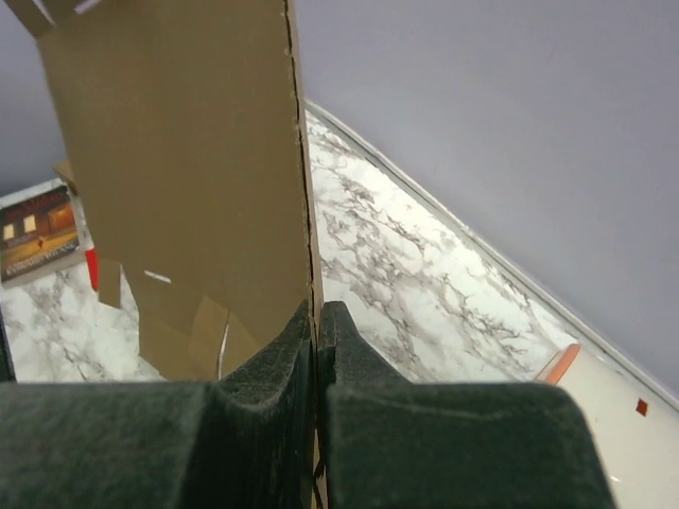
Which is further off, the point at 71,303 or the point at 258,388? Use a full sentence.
In terms of distance to the camera, between the point at 71,303 and the point at 258,388 the larger belongs to the point at 71,303.

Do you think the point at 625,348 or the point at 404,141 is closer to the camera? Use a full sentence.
Depth-wise, of the point at 625,348 and the point at 404,141, the nearer is the point at 625,348.

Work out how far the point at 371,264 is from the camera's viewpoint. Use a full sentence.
The camera is separated from the point at 371,264 by 71.3 cm.

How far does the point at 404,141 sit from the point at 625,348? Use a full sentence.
Between the point at 625,348 and the point at 404,141, the distance is 51.7 cm.

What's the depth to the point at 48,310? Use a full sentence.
From where the picture was taken, the point at 48,310 is about 64.9 cm away.

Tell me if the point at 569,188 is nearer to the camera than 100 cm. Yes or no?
Yes

